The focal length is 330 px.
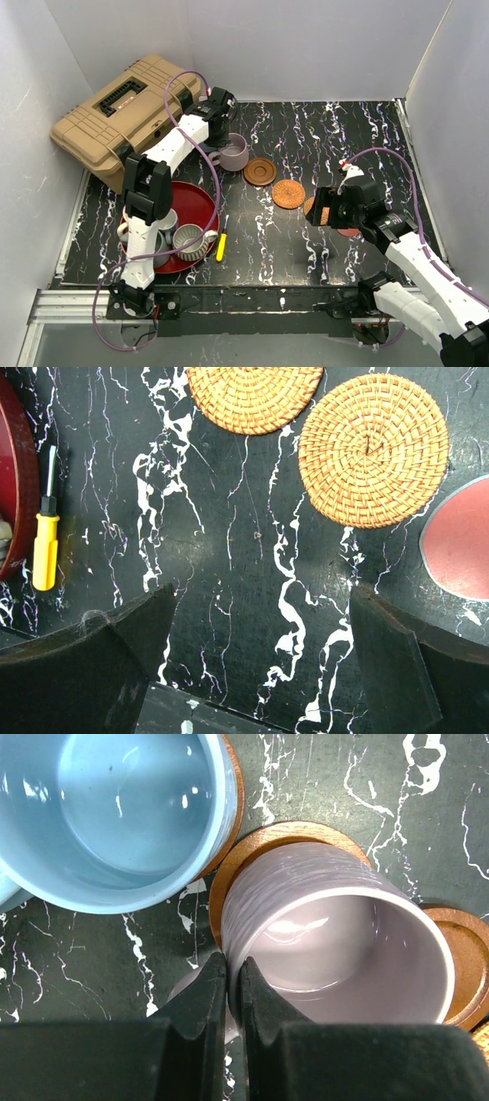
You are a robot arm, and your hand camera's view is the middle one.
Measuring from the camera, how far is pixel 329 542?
24.0 cm

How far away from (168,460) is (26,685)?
0.804 feet

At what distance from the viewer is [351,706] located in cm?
25.2

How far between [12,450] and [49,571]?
11.9 cm

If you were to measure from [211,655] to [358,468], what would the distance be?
20.1 cm

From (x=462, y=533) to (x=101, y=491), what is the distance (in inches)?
11.98

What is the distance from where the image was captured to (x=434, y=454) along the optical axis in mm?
196

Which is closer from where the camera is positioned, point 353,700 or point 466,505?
point 466,505

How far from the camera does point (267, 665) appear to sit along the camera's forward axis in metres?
0.28

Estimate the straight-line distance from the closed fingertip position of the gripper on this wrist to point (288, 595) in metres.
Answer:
0.12

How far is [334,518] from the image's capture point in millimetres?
230

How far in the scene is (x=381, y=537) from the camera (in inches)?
8.79

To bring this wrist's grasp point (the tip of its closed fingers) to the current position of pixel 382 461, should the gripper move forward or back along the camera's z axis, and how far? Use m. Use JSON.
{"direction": "forward", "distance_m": 0.061}

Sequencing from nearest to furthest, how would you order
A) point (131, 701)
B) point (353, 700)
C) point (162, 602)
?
point (131, 701) < point (162, 602) < point (353, 700)

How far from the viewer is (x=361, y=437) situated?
214 millimetres

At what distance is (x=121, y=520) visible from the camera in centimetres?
31.9

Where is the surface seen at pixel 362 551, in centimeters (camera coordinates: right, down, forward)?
(8.5, 0.1, 23.0)

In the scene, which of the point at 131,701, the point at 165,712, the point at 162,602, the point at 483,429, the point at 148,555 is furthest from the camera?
the point at 165,712

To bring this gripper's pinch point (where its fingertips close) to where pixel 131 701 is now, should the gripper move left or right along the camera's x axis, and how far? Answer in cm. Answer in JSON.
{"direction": "left", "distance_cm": 4.3}

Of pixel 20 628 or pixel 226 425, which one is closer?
pixel 226 425

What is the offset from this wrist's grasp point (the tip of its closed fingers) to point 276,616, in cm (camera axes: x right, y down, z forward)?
(1.9, 3.4, 11.8)

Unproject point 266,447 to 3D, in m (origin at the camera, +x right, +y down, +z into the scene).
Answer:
(0.017, -0.077, 0.249)

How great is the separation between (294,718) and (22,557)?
0.33 meters

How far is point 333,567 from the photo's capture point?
24.1 centimetres

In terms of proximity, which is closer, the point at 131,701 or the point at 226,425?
the point at 131,701

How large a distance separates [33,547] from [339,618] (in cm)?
32.9

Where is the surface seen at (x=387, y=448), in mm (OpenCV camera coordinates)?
(93, -66, 207)
